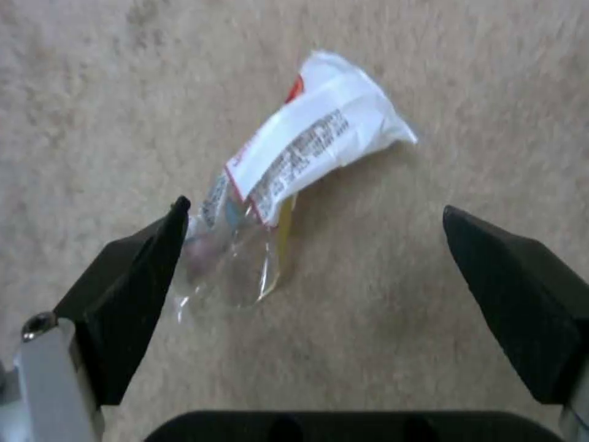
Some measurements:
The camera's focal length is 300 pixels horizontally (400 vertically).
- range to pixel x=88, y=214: 15.8cm
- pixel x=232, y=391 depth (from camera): 14.4cm
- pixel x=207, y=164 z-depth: 15.3cm
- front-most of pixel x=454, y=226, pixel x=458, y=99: pixel x=454, y=226
